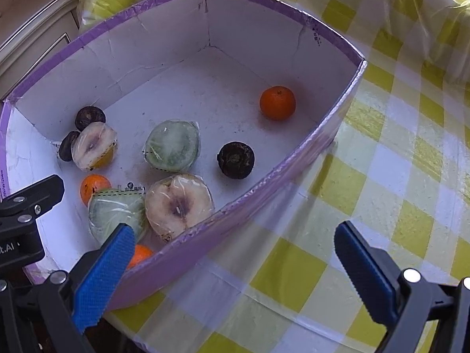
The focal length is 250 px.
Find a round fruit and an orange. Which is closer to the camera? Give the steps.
Round fruit: at (235, 158), depth ≈ 24.4 cm
Orange: at (276, 102), depth ≈ 27.1 cm
Compare the depths: 24.4 < 27.1
Closer to the camera: round fruit
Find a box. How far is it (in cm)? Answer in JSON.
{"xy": [197, 52], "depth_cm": 35.9}
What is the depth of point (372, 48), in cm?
38.5
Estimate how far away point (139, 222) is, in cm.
21.6
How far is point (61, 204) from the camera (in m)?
0.223
